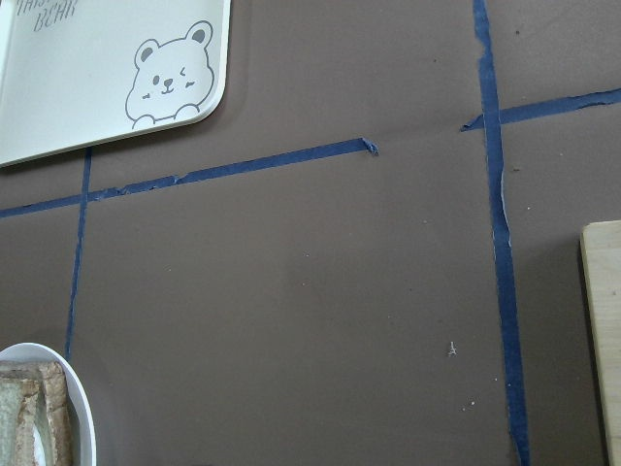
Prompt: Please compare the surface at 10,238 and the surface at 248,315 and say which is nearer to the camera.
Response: The surface at 248,315, I think.

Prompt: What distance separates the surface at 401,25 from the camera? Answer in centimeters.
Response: It's about 34.1 centimetres away.

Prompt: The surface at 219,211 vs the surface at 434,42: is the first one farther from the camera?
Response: Yep.

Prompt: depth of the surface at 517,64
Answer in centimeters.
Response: Estimated at 29.7 centimetres.

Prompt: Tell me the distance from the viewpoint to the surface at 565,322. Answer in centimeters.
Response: Looks like 25.6 centimetres.

